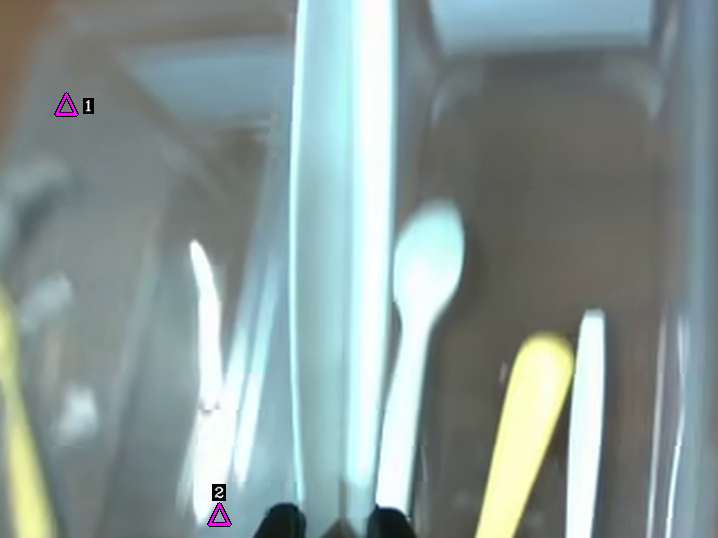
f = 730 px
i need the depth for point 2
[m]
0.327
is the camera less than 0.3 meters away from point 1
No.
